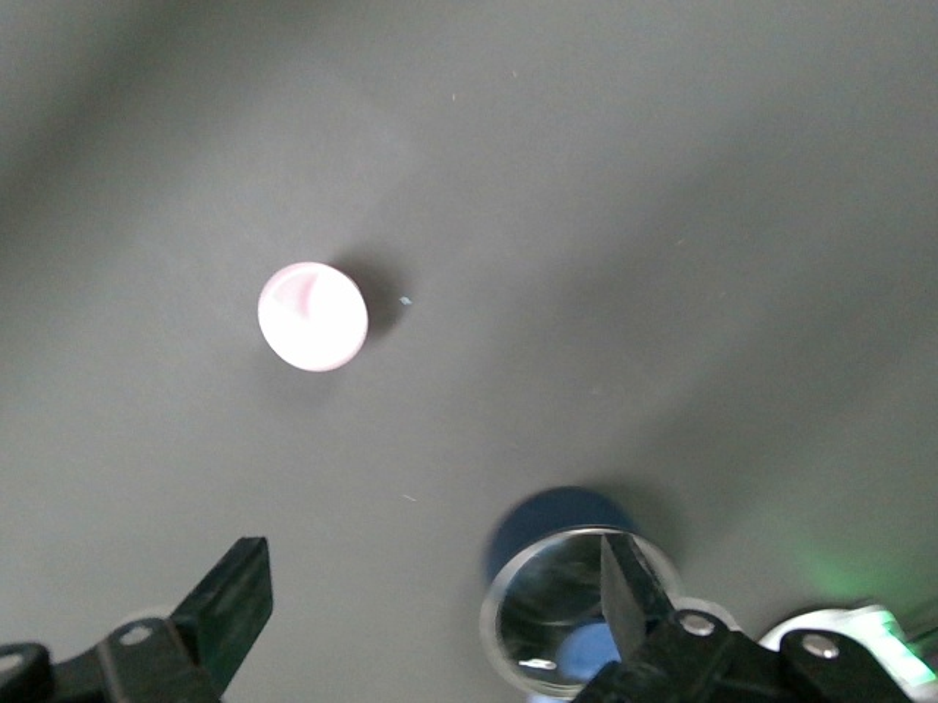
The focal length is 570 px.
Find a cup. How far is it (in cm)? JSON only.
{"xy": [311, 317], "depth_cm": 42.9}
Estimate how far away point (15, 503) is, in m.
0.502
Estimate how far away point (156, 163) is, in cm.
45.0
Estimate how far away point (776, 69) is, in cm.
48.1
